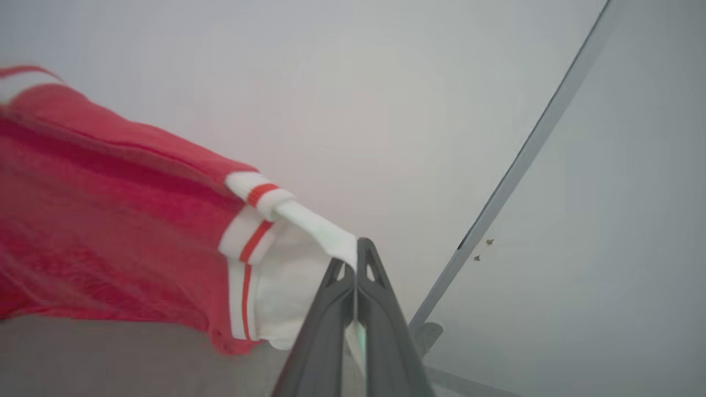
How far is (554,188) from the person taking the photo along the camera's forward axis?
0.386 meters

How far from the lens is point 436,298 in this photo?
52.4 cm

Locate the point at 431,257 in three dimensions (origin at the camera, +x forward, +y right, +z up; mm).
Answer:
(443, 127, -61)

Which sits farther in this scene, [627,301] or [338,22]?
[627,301]

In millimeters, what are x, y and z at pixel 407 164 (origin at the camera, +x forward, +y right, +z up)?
(367, 73, 74)

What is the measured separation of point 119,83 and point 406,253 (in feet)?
1.508

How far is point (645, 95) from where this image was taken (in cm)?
30.9

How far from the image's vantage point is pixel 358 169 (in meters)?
0.374

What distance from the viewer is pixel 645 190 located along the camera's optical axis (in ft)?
1.218

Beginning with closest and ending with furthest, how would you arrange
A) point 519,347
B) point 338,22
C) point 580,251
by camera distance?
point 338,22 → point 580,251 → point 519,347

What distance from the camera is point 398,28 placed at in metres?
0.300

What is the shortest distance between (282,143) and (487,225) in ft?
1.085

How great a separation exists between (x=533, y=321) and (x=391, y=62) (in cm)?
54.0

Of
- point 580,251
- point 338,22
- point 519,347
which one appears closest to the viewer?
point 338,22

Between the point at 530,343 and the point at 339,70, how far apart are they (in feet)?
2.081

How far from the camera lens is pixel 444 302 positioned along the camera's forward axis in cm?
52.9

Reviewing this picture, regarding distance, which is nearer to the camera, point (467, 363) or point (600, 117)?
point (600, 117)

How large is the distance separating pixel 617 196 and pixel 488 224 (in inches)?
7.06

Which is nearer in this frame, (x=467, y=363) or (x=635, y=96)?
(x=635, y=96)

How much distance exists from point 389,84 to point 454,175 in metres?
0.147

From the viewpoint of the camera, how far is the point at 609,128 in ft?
1.099

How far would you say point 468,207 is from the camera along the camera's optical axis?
397 millimetres

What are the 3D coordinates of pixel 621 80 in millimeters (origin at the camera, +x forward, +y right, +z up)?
(304, 315, 163)
